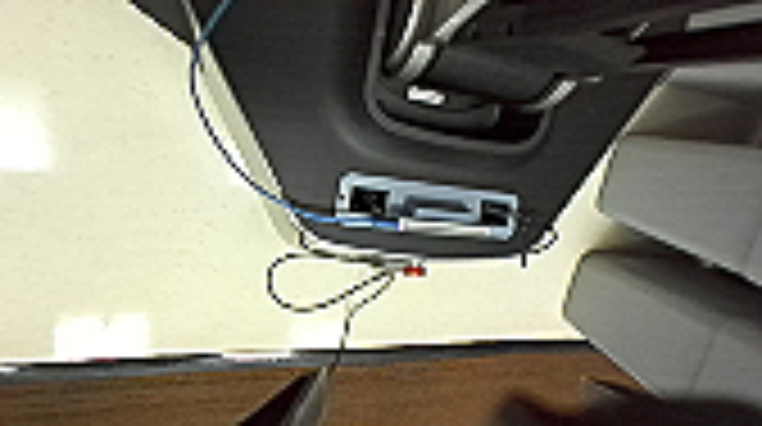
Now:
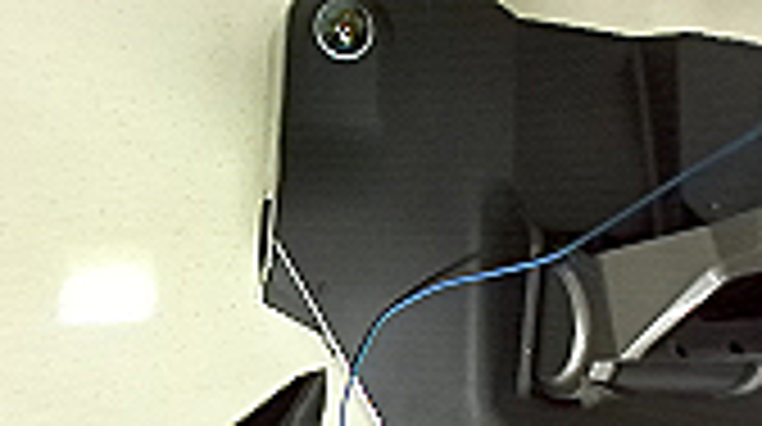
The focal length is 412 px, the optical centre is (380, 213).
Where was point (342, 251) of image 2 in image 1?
out of view
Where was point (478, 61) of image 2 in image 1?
out of view
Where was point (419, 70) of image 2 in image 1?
out of view
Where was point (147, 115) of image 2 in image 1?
out of view
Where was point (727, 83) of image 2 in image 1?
out of view
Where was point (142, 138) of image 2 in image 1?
out of view
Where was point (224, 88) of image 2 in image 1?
out of view
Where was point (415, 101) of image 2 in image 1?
out of view
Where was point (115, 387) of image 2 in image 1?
out of view
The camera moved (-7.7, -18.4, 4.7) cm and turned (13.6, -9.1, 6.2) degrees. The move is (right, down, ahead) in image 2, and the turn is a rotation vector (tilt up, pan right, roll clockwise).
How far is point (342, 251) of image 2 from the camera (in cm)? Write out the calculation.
Match in image 1: out of view, so can't triangulate
Depth ≈ 38.4 cm
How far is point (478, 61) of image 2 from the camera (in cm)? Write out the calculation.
Match in image 1: out of view, so can't triangulate
Depth ≈ 41.3 cm
